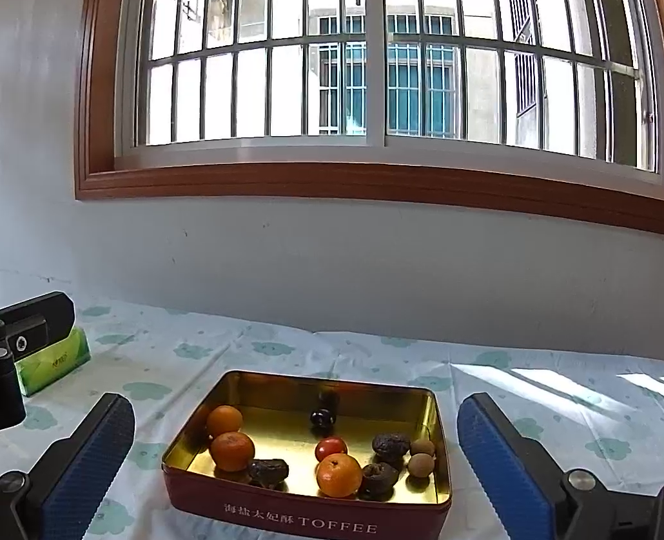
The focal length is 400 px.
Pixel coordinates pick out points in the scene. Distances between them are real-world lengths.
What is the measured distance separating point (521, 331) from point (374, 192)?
15.55 inches

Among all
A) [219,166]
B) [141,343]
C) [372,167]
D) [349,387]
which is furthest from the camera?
[219,166]

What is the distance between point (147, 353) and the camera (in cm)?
55.3

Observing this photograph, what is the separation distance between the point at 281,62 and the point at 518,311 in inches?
32.32

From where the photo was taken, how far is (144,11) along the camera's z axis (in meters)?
0.902

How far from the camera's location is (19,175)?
95.3 centimetres

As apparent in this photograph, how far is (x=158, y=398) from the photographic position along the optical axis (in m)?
0.441

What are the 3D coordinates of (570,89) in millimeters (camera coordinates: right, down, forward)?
(604, -449, 785)

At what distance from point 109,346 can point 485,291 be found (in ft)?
2.217

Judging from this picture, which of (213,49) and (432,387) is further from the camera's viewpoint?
(213,49)

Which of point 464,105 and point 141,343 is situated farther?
point 464,105

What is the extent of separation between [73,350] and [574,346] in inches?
35.30

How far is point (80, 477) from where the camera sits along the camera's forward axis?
70 millimetres

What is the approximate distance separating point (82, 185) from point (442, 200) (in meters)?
0.876

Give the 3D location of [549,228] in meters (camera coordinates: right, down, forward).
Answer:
(0.411, -0.080, 0.666)

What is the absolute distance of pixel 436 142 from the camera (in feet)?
2.545

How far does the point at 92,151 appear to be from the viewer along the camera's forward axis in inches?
34.20

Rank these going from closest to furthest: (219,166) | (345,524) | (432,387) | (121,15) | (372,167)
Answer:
(345,524)
(432,387)
(372,167)
(219,166)
(121,15)

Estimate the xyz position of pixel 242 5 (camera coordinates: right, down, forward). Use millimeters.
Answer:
(-232, -744, 912)

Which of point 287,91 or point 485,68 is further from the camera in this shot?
point 287,91

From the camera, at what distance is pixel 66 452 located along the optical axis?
0.072 meters

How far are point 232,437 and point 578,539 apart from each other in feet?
1.116

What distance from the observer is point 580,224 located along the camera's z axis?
648 mm
